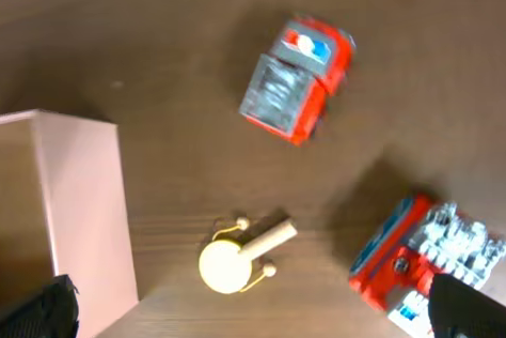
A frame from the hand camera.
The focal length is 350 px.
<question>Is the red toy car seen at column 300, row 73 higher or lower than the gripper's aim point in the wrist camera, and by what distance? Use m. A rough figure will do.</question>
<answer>Up by 0.03 m</answer>
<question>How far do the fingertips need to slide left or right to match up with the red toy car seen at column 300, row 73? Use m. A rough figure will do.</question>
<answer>Right by 0.04 m</answer>
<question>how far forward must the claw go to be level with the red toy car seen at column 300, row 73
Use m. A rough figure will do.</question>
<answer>About 0.17 m</answer>
